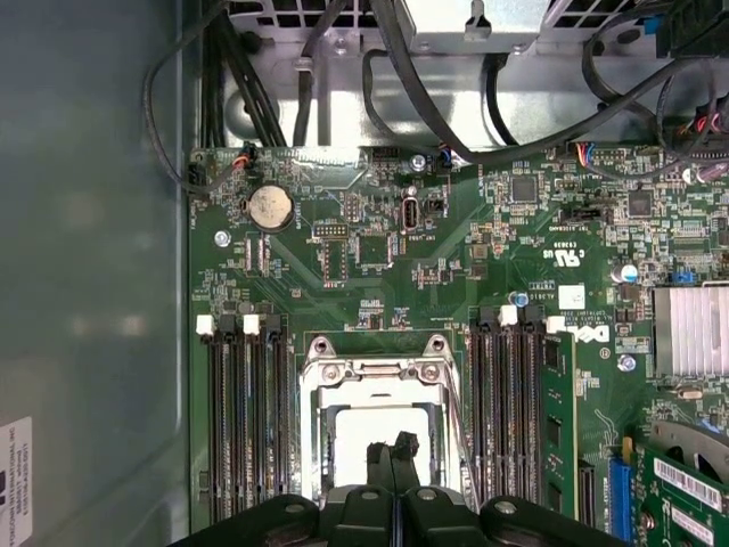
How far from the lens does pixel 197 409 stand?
21.4cm

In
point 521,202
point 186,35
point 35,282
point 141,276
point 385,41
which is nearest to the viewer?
point 35,282

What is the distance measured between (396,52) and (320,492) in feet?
0.624

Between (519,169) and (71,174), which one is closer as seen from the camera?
(71,174)

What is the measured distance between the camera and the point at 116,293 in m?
0.156

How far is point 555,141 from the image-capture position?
21.3 cm

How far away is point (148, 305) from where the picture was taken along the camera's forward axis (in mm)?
181

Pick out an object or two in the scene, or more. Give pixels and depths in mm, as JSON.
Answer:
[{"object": "green motherboard", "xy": [376, 268], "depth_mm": 219}, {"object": "finned heatsink", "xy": [691, 331], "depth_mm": 211}]

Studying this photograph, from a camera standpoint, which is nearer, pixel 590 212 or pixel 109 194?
pixel 109 194

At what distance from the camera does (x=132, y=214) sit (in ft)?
0.555

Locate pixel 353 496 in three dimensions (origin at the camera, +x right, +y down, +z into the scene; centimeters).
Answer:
(-0.2, 5.4, 11.2)

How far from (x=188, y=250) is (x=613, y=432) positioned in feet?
0.742

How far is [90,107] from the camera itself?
0.142 meters

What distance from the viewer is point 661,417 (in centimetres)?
22.0

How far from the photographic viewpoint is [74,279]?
132mm

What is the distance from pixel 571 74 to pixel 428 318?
0.497ft

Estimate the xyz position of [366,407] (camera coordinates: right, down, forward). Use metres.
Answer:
(0.001, 0.059, 0.210)

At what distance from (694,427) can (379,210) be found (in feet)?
0.525
